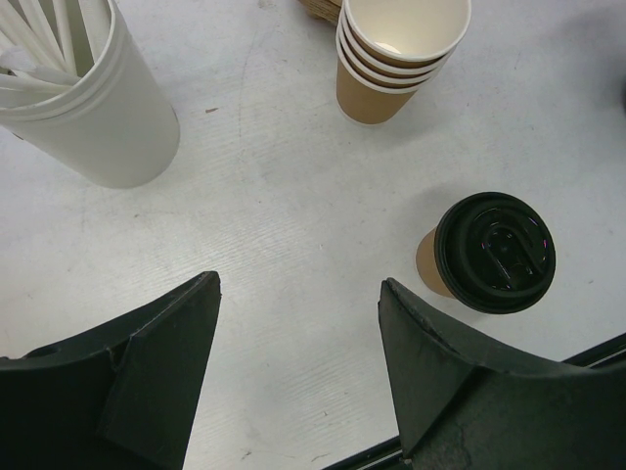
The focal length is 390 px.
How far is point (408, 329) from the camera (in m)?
0.10
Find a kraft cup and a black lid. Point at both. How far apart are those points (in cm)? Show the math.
Kraft cup: pixel (405, 33), depth ≈ 26.9 cm
Black lid: pixel (494, 247), depth ≈ 26.7 cm
Offset in the image plane ≈ 16.2 cm
Depth offset = 26.9 − 26.7 = 0.2 cm
Distance = √(offset in the image plane² + depth offset²) = √(16.2² + 0.2²) = 16.2 cm
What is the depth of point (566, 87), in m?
0.41
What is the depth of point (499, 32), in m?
0.41
